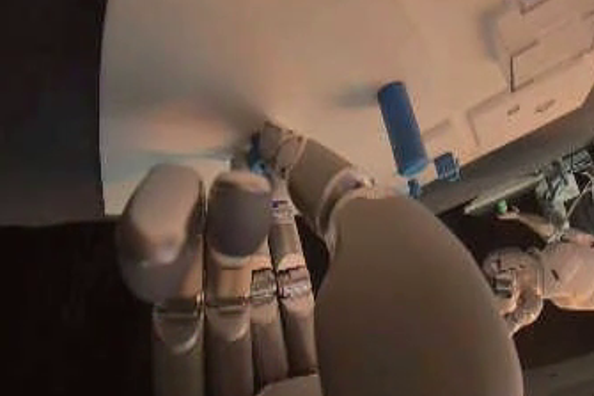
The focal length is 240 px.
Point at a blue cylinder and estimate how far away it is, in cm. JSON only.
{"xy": [410, 155], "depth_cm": 10.3}
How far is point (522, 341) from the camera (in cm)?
219.7
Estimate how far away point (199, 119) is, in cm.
9.9
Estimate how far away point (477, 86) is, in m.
0.14
